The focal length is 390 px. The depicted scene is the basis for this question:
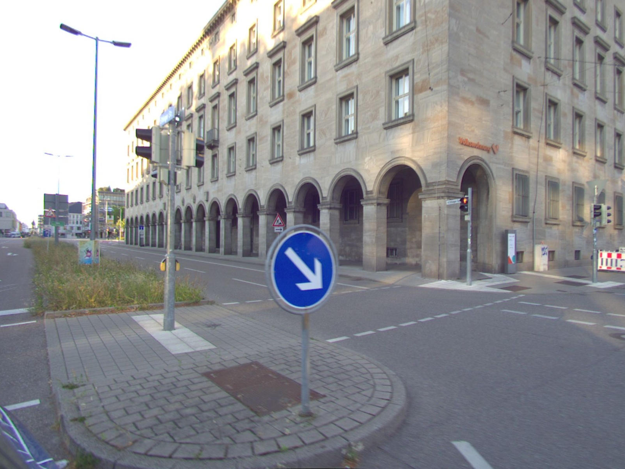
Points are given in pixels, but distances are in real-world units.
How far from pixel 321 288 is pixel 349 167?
8.87 meters

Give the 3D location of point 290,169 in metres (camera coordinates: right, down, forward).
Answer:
(-1.41, -3.97, 24.54)

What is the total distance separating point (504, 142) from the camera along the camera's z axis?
57.4 feet

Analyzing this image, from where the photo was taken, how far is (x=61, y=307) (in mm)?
7337

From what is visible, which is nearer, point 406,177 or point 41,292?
point 41,292

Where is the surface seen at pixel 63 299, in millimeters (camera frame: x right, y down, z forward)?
(-4759, 1212, 7578)

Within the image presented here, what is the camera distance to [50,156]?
36269 millimetres

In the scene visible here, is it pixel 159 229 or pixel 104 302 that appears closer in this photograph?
pixel 104 302

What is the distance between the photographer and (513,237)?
1716 cm

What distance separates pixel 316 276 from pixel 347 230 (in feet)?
27.7

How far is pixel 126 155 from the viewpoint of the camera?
2715 inches

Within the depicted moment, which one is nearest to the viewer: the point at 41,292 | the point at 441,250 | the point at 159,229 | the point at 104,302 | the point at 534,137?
the point at 104,302

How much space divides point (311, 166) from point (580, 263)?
16526mm

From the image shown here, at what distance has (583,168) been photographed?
2261 centimetres

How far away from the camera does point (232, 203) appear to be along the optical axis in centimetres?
3308

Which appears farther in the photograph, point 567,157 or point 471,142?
point 567,157

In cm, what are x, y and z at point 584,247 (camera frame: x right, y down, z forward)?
(1598, 76, 2252)

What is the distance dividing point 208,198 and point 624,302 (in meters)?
31.7

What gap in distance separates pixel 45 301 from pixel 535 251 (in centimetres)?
1977

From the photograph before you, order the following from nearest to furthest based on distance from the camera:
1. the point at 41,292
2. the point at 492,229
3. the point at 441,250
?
the point at 41,292 < the point at 441,250 < the point at 492,229

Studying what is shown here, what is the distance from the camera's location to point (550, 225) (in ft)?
65.9

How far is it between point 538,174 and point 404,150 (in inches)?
311

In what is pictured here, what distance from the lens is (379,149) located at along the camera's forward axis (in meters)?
18.1
